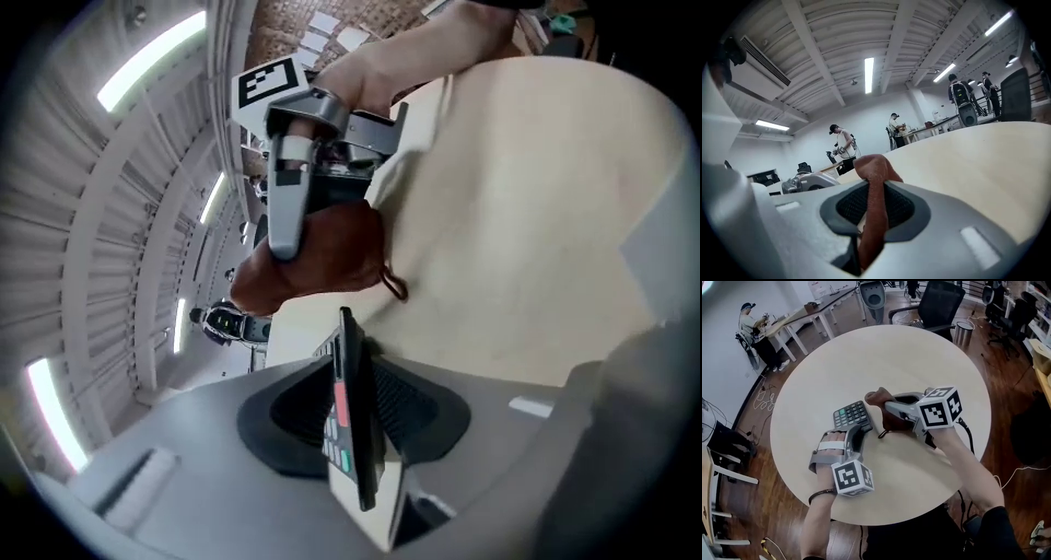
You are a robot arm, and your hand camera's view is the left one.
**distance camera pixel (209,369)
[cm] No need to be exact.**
around 326 cm

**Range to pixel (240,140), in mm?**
around 2603 mm

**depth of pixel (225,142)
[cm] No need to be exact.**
around 237 cm

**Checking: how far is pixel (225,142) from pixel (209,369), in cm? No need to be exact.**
around 548 cm

